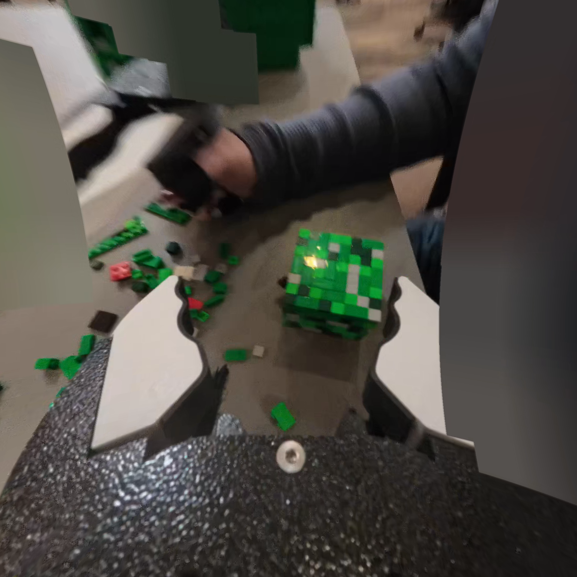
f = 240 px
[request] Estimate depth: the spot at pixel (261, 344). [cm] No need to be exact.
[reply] It's roughly 20 centimetres from the lens.
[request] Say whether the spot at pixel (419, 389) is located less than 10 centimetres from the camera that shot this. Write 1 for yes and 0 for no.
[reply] 1
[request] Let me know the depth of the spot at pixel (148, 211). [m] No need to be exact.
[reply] 0.26 metres from the camera.
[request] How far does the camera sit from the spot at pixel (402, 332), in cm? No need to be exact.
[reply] I'd say 9 centimetres.
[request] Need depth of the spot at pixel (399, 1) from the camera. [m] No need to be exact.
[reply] I'd say 2.29 metres.
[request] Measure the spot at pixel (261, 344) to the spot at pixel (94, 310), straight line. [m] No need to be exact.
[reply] Somewhere around 0.15 metres.
